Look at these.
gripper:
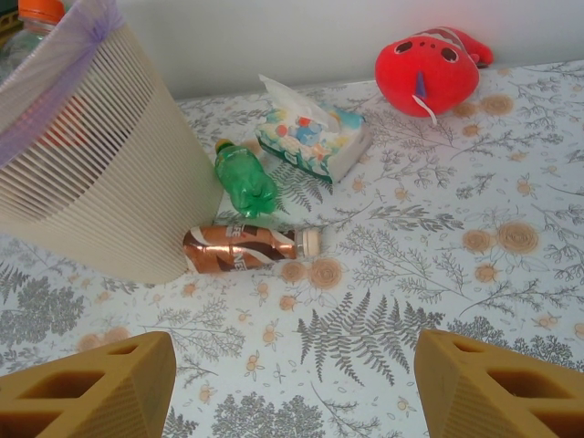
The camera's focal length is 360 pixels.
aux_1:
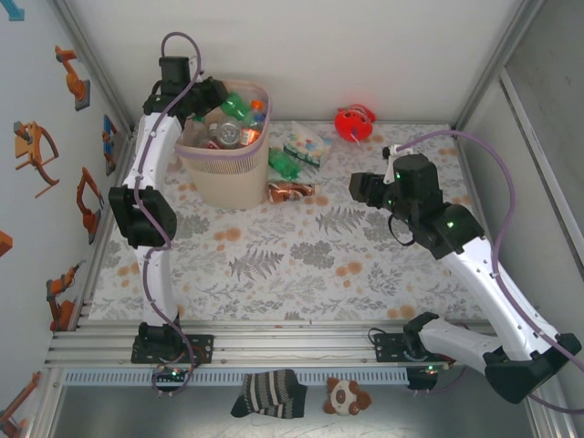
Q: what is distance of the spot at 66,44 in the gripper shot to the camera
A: Around 28.1 cm.
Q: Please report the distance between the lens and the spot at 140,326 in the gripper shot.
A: I'd say 46.8 cm.
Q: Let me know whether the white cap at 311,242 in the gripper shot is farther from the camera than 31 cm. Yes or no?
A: Yes.
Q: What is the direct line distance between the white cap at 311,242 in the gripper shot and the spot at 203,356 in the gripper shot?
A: Best guess: 18.7 cm.
